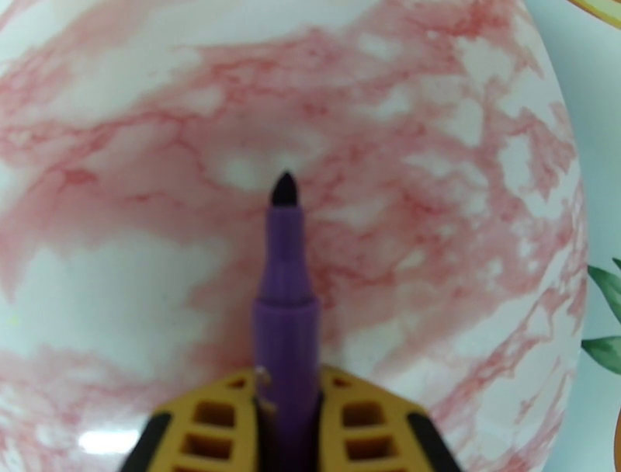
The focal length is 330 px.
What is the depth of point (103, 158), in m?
0.086
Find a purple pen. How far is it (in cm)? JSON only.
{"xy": [286, 308], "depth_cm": 6.3}
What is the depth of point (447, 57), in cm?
11.0
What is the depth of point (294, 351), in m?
0.062
